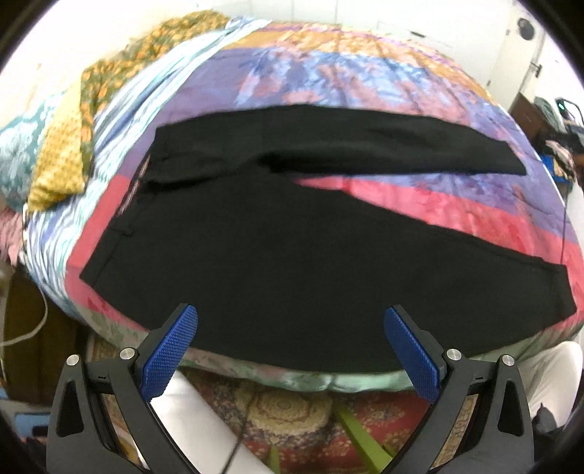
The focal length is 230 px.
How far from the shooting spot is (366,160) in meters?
0.318

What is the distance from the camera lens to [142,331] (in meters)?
0.220

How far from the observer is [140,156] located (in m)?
0.345

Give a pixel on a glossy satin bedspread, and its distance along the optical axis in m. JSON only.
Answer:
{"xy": [365, 73], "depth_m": 0.484}

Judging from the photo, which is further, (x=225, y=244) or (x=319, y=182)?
(x=319, y=182)

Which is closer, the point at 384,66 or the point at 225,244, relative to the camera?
the point at 225,244

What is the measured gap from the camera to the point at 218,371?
238 mm

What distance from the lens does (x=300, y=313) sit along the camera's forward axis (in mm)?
209

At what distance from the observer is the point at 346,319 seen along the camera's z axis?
204 mm

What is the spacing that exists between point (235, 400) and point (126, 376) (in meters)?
0.661

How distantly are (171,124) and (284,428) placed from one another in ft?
2.725

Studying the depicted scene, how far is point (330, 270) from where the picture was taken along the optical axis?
0.748 ft

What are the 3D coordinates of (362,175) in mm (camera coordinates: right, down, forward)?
(107, -97, 309)

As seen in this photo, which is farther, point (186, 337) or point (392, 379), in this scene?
point (392, 379)

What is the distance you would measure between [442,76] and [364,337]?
984mm

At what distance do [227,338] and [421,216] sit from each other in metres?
0.286

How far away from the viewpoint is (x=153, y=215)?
0.267 m

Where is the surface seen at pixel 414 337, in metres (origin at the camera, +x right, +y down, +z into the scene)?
(0.049, 0.038, 0.073)
